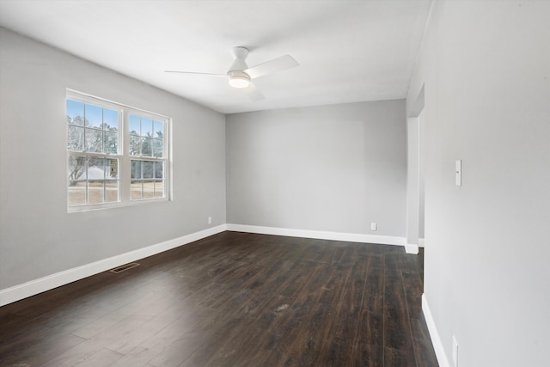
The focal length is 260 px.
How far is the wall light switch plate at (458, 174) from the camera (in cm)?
142.2
